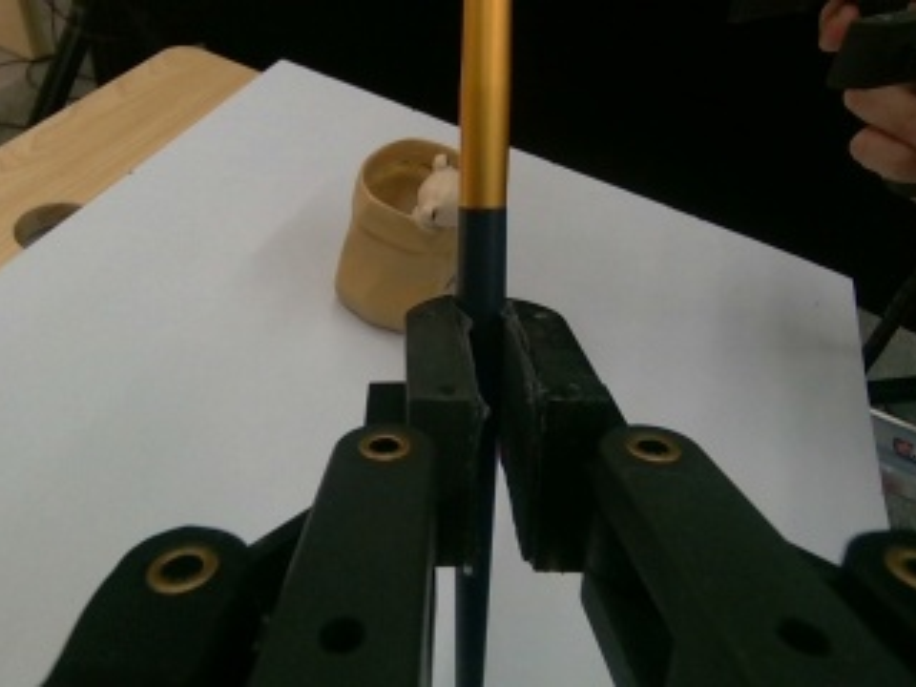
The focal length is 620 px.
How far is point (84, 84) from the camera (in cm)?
152.0
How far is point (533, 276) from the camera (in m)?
0.415
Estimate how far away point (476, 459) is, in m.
0.081
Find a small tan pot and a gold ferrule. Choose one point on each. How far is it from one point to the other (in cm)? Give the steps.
Small tan pot: at (399, 256), depth ≈ 31.7 cm
Gold ferrule: at (496, 90), depth ≈ 9.6 cm
Difference in the image plane ≈ 2.2 cm
Depth difference = 31.7 − 9.6 = 22.1 cm
Straight-line distance = √(difference in the image plane² + depth difference²) = √(2.2² + 22.1²) = 22.2 cm
